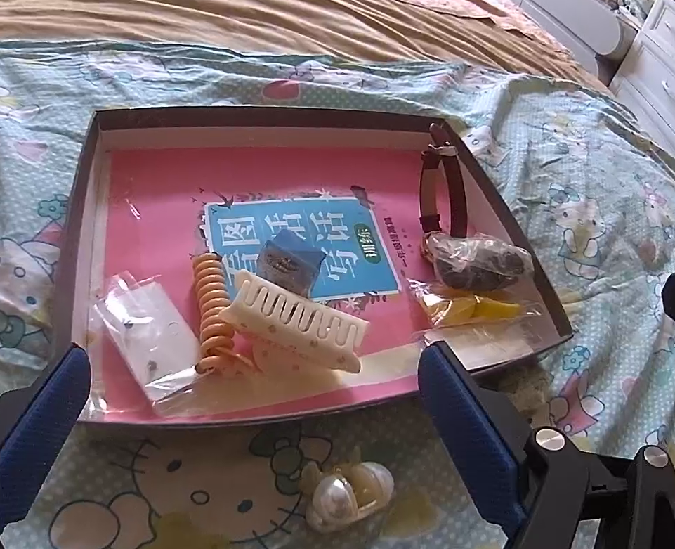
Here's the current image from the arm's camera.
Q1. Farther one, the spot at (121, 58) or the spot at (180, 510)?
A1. the spot at (121, 58)

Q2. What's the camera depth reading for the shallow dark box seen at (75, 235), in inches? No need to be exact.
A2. 8 inches

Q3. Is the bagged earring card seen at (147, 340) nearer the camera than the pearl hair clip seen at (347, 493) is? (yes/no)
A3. no

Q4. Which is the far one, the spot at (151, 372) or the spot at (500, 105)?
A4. the spot at (500, 105)

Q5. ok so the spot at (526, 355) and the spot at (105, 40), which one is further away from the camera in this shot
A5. the spot at (105, 40)

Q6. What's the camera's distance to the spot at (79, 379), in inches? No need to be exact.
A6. 4 inches

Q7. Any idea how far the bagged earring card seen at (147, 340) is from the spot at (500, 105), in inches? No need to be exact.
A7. 19 inches

